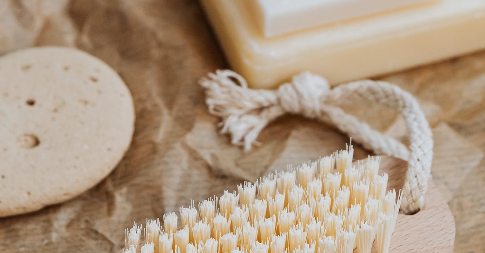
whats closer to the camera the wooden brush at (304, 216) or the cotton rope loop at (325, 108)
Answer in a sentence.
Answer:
Comparing the wooden brush at (304, 216) and the cotton rope loop at (325, 108), the smaller distance from the camera belongs to the wooden brush.
